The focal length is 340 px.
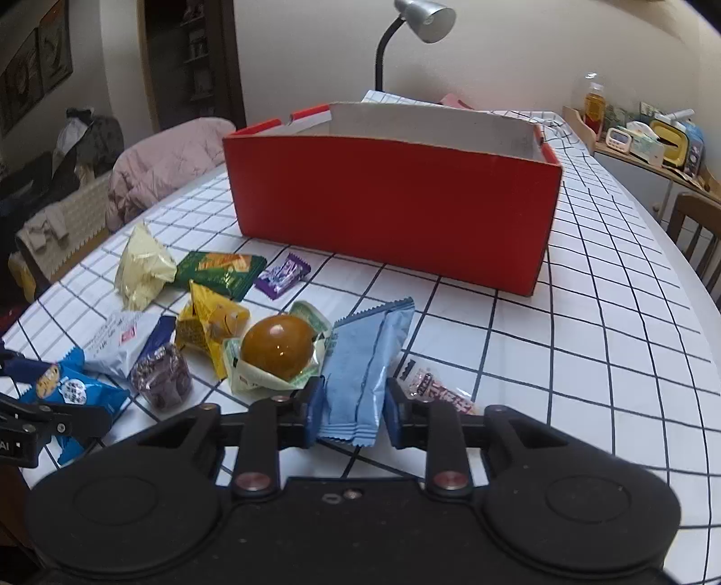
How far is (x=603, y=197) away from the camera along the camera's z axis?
42.1cm

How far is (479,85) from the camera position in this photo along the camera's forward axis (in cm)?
91.2

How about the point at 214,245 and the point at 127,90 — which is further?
the point at 127,90

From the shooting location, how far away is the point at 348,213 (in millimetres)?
259

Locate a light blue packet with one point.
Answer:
(365, 360)

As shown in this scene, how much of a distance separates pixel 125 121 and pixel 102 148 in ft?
0.901

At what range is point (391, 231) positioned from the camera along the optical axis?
0.254 meters

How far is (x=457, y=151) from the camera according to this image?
0.615 ft

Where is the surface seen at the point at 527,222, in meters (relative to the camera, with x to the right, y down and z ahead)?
(0.117, -0.056, 0.200)

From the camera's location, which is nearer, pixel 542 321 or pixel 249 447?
pixel 249 447

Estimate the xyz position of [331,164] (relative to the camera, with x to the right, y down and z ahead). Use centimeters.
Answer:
(-1.7, -10.4, 23.3)

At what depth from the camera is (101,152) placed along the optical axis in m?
1.365

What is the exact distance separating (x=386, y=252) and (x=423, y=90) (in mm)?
1039

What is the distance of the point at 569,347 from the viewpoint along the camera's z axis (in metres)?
0.198

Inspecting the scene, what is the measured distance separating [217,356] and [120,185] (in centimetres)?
110.1

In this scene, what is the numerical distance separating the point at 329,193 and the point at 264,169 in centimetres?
6.3

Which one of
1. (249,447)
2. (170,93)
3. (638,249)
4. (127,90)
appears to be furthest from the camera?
(170,93)

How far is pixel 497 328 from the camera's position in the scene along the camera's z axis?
0.216 m
